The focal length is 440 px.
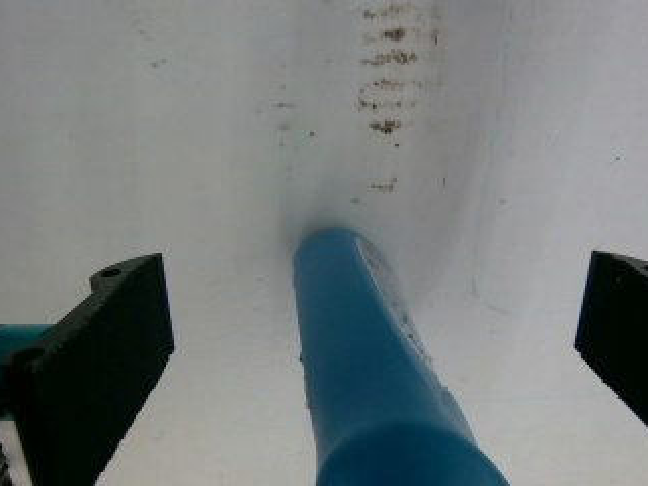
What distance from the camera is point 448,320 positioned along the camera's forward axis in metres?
0.286

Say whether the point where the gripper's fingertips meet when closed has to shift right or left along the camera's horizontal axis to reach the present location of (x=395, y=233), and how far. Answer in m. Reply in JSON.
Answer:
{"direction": "right", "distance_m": 0.033}

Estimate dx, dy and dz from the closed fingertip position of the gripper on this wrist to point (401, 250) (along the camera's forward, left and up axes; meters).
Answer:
(0.152, -0.037, 0.002)

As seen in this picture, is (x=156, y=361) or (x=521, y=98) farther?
(x=521, y=98)

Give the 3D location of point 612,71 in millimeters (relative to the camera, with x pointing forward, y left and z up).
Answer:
(240, -159, 94)

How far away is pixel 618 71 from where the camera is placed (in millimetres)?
240

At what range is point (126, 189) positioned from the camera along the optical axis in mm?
235

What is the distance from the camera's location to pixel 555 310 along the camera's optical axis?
0.292 m

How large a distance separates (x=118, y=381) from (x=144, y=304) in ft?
0.056

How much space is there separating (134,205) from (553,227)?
0.247m

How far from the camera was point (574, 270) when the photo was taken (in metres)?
0.283

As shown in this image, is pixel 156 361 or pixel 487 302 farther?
pixel 487 302

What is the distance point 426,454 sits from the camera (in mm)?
103

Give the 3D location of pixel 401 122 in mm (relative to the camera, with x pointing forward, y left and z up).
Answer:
(238, -42, 65)

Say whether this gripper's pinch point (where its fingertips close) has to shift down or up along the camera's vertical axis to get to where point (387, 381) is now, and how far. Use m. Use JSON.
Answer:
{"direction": "down", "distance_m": 0.033}

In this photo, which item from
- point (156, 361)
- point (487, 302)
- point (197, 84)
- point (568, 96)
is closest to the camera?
point (156, 361)

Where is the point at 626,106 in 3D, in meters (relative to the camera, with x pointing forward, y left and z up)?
(0.248, -0.172, 0.078)

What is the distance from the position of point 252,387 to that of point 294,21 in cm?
21.9

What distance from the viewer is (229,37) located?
0.215 meters

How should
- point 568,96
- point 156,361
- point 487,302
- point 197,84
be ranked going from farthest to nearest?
point 487,302, point 568,96, point 197,84, point 156,361

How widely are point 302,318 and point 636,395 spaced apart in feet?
0.405

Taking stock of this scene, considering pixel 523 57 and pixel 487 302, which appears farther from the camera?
pixel 487 302

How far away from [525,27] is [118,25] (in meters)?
0.203

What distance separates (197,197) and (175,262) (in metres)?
0.041

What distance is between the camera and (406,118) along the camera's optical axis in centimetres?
23.7

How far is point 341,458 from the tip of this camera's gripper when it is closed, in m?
0.048

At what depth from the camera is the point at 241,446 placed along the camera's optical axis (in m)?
0.304
